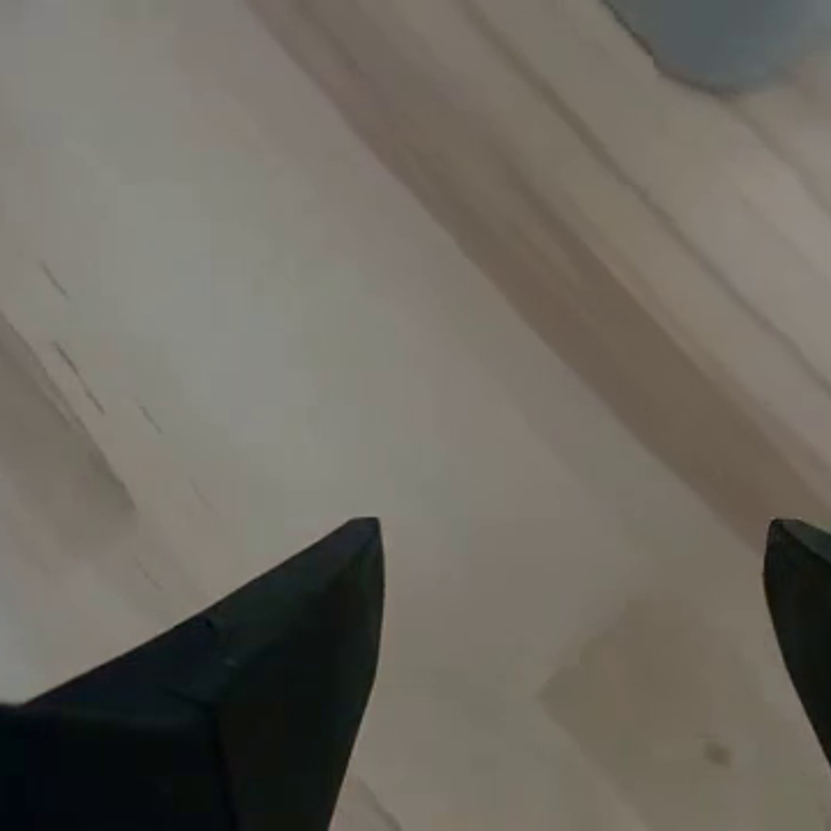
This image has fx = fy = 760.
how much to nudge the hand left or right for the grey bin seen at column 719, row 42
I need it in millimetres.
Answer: right by 51 mm
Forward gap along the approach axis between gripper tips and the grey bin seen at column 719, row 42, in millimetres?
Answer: approx. 156 mm
